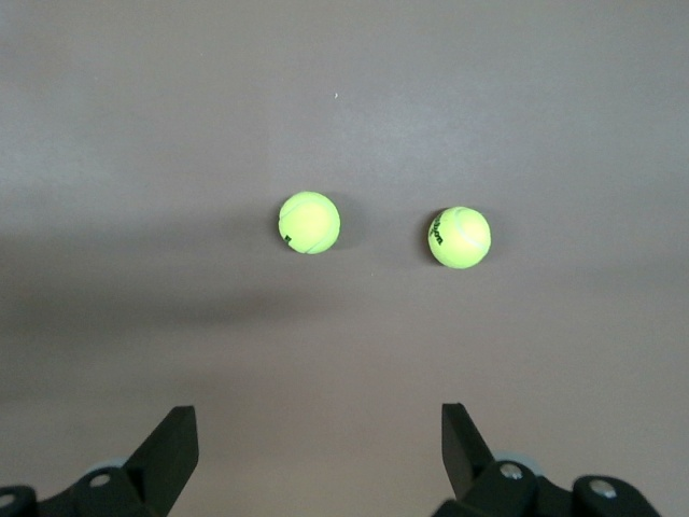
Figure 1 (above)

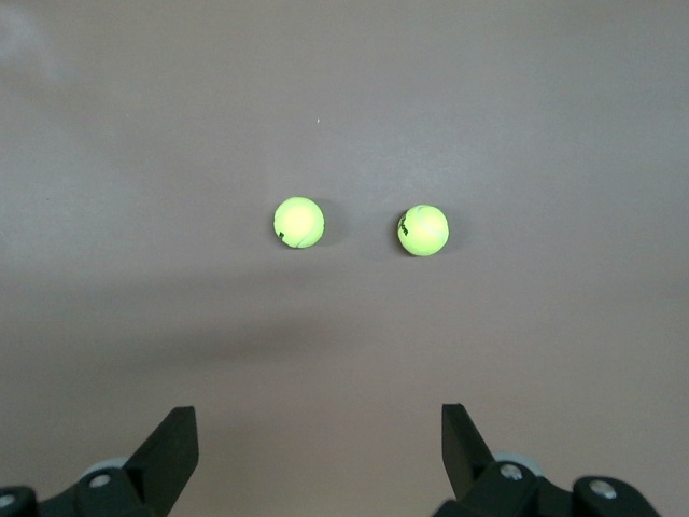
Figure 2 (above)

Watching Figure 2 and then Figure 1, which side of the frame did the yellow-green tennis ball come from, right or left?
left
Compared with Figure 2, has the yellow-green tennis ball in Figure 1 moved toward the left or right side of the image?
right
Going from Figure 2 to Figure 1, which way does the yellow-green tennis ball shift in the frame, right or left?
right
